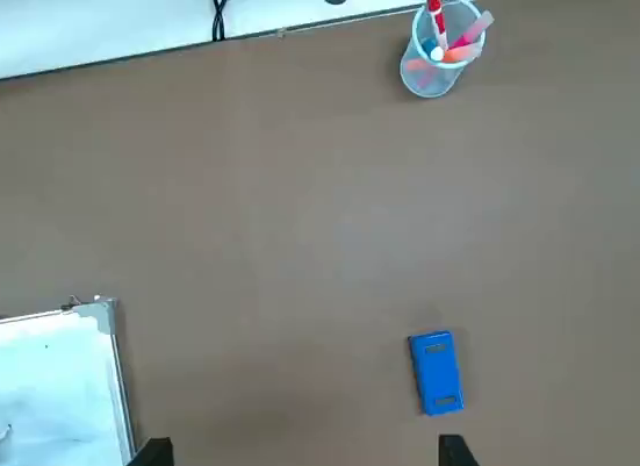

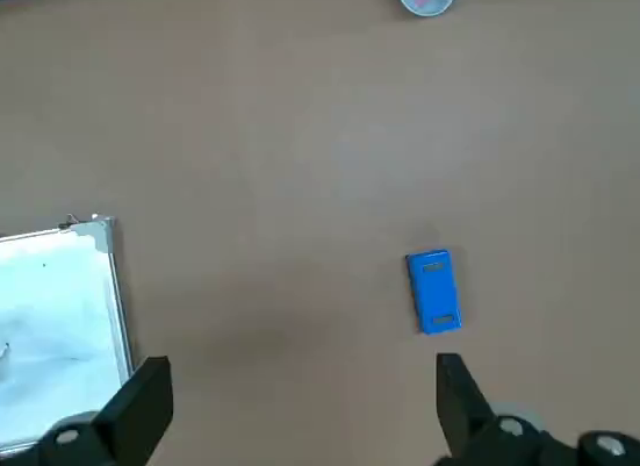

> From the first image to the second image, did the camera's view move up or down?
down
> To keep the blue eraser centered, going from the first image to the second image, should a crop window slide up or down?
up
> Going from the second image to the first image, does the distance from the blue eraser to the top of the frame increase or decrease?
increase
